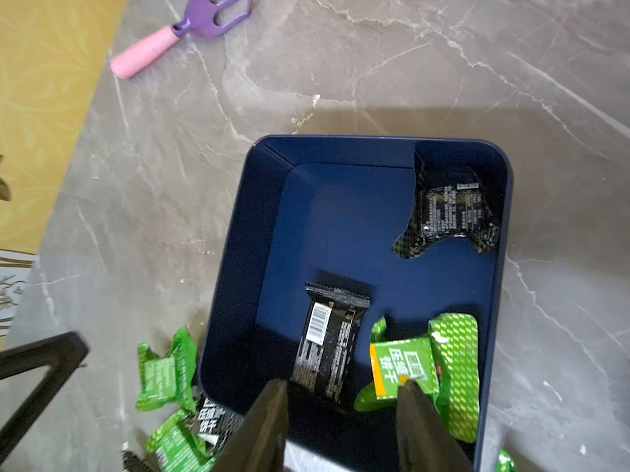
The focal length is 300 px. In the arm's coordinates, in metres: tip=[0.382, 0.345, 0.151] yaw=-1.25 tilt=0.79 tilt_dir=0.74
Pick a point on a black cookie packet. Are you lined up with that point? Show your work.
Black cookie packet: at (338, 308)
Going straight down, the gripper lands at: (404, 349)
Error right in the picture ≈ -0.050 m
Error up in the picture ≈ 0.024 m
Picture right, in the arm's axes = (cos(yaw), sin(yaw)) = (cos(-1.25), sin(-1.25)) = (0.315, -0.949)
Picture up, in the arm's axes = (-sin(yaw), cos(yaw)) = (0.949, 0.315)
Move = error right × picture right + error up × picture up = -0.050 × (0.315, -0.949) + 0.024 × (0.949, 0.315) = (0.007, 0.055) m
Goal = tip + move = (0.382, 0.345) + (0.007, 0.055) = (0.389, 0.400) m
Length of the move = √(0.007² + 0.055²) = 0.055 m
Lined up (within 0.02 m)? 0.055 ≥ 0.02, so no
